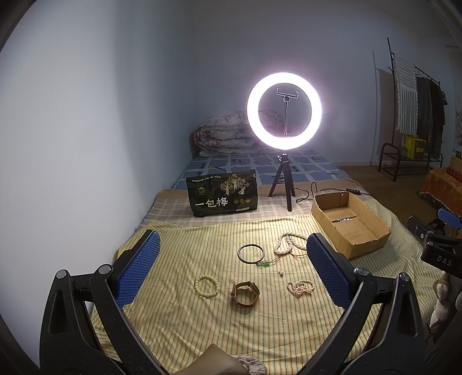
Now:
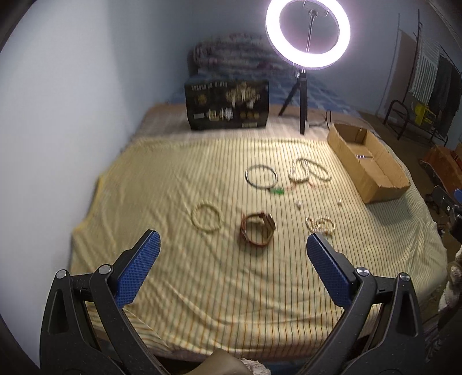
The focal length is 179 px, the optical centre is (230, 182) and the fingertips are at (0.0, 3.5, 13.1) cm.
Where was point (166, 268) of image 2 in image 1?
[174, 322]
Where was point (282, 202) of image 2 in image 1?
[267, 272]
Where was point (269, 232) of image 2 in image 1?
[255, 296]
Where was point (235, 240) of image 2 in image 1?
[228, 303]
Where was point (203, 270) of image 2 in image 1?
[203, 323]
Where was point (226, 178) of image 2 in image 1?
[222, 256]
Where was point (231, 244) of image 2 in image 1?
[225, 305]
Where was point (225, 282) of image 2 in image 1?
[220, 332]
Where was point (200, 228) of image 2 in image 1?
[201, 294]
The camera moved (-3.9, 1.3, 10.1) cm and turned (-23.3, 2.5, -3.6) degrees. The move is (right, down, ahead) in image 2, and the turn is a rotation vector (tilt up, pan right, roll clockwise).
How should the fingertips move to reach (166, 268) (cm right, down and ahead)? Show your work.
Match in image 1: (174, 322)
Lens distortion: too large to triangulate
Depth by eye: about 24.2 cm
Right of the camera: about -10.1 cm
Down from the camera: about 13.5 cm
Offset = (right, down, depth) - fingertips = (-10.1, 13.5, 24.2) - (0.0, 3.5, 13.1) = (-10.1, 10.0, 11.1) cm
Between the fingers? no
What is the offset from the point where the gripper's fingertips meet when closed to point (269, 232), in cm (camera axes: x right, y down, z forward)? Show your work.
Match in image 1: (255, 296)
Lens distortion: large, but it has little effect on this depth
Corrected for the turn = (255, 296) rotated by (23.3, -2.5, 3.6) degrees = (240, 212)
Shift in x = 240 - 269 = -29 px
Pixels from centre = 240 - 230 = 10 px
Depth = (focal length * move right - pixels from centre * move ahead) / shift = (179 * (-3.9) - 10 * 10.1) / (-29) = (-698.1 - 101) / (-29) = -799.1 / (-29) = 27.6 cm
Right of the camera: about 6.3 cm
Down from the camera: about 8.2 cm
Offset = (right, down, depth) - fingertips = (6.3, 8.2, 27.6) - (0.0, 3.5, 13.1) = (6.3, 4.7, 14.5) cm
Between the fingers? no
